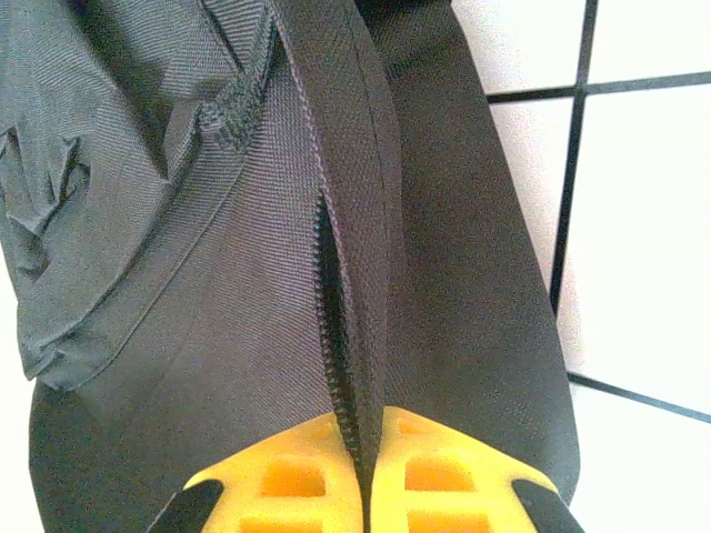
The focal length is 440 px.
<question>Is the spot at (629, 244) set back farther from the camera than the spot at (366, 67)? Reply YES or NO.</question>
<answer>YES</answer>
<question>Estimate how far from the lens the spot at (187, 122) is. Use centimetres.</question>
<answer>18.8 centimetres</answer>
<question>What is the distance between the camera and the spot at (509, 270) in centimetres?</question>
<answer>16.1 centimetres</answer>
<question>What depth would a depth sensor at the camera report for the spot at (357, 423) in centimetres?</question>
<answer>7.7 centimetres</answer>
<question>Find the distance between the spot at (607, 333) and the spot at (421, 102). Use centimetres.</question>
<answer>10.7 centimetres</answer>
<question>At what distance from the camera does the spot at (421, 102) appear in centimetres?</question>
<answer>16.7 centimetres</answer>
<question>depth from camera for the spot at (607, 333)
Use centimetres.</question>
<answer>15.0 centimetres</answer>
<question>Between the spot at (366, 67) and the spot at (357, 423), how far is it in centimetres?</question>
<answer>7.4 centimetres</answer>
